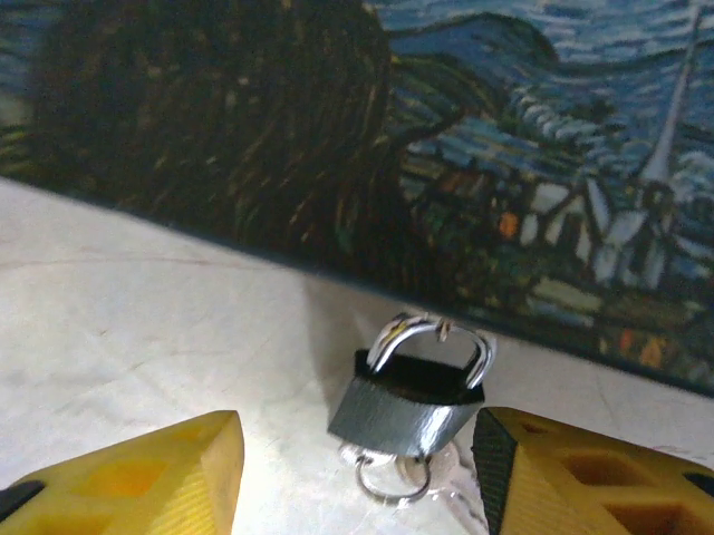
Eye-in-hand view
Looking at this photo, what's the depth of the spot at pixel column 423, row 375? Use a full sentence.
The estimated depth of the spot at pixel column 423, row 375 from the camera is 0.103 metres.

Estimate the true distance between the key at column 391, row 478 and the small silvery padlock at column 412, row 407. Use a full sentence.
The actual distance between the key at column 391, row 478 and the small silvery padlock at column 412, row 407 is close to 0.046 metres.

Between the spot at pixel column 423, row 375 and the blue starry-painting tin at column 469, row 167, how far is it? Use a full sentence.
The direct distance between the blue starry-painting tin at column 469, row 167 and the spot at pixel column 423, row 375 works out to 0.061 metres.

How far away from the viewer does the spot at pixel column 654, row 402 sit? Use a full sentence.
Measured from the camera, the spot at pixel column 654, row 402 is 0.126 metres away.

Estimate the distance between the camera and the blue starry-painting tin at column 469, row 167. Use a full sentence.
Relative to the camera, the blue starry-painting tin at column 469, row 167 sits at a depth of 0.055 metres.

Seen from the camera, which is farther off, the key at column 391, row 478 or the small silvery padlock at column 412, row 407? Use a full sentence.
Between the key at column 391, row 478 and the small silvery padlock at column 412, row 407, the one lying at greater depth is the key.

